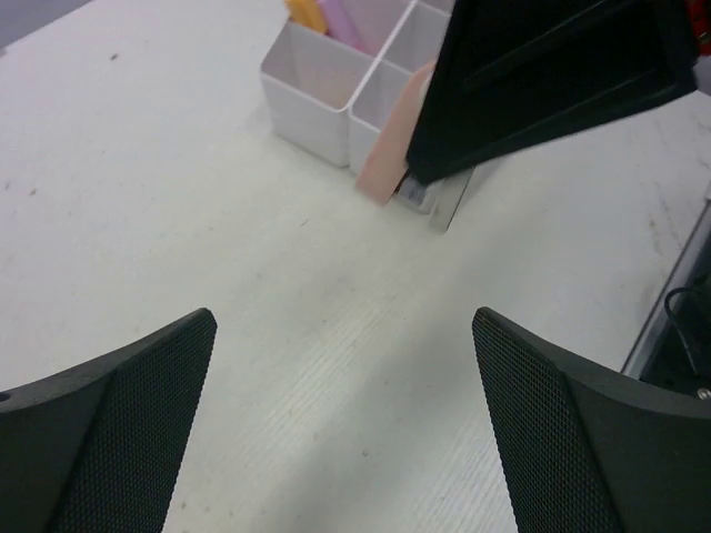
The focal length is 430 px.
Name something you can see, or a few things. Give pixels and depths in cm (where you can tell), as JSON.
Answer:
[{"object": "pink marker", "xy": [346, 22], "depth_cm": 38.7}, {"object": "orange marker", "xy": [303, 11]}, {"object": "white divided tray", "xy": [317, 83], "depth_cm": 41.0}]

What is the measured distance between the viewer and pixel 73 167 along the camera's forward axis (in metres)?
0.41

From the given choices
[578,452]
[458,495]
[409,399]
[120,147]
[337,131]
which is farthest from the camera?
[120,147]

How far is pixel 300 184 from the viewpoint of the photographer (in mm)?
401

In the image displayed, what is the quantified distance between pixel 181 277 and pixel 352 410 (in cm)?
17.7

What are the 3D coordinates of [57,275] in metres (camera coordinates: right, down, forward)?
(-0.252, 0.005, 0.353)

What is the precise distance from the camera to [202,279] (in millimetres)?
354

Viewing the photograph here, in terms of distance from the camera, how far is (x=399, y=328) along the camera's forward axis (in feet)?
1.11

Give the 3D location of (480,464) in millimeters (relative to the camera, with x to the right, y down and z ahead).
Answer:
(80, 133, 293)

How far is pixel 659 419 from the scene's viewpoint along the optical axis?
0.06m

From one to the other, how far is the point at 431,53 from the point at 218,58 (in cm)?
25.4

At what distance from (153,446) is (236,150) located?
36.1 cm

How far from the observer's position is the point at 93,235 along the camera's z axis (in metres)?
0.37

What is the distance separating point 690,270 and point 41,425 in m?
0.44

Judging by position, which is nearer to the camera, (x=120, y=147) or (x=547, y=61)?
(x=547, y=61)

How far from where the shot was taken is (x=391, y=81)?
0.35 m

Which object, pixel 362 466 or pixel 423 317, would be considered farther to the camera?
pixel 423 317

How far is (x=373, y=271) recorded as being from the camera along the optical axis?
360mm
